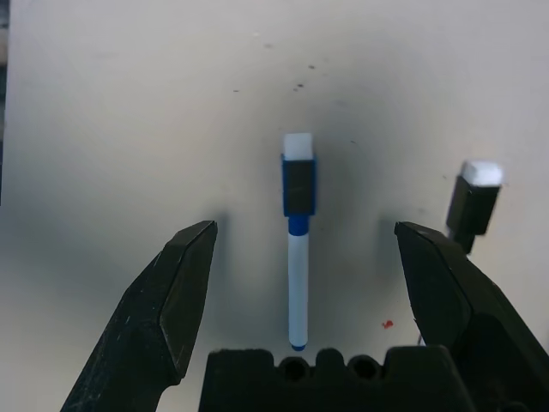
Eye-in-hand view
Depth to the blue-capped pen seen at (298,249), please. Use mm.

154mm

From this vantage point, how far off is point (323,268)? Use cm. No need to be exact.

16cm

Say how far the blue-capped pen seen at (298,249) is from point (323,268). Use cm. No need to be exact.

2cm

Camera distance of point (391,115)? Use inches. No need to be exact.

5in

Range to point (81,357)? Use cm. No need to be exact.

19cm

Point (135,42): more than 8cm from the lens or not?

yes

